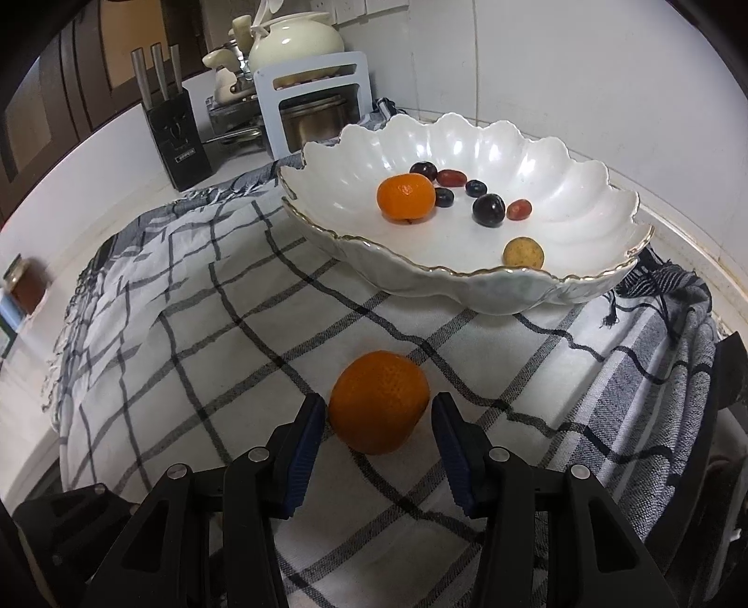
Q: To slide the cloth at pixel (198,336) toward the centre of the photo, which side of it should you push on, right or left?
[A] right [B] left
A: B
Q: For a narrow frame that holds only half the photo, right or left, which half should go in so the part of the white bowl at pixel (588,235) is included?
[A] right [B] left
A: A
